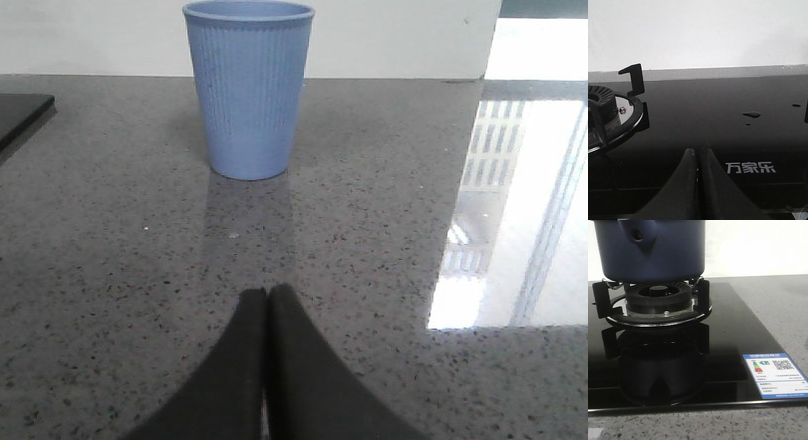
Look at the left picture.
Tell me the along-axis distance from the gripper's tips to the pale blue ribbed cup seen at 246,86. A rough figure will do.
approx. 20 centimeters
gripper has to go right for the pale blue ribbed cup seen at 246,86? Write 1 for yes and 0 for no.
0
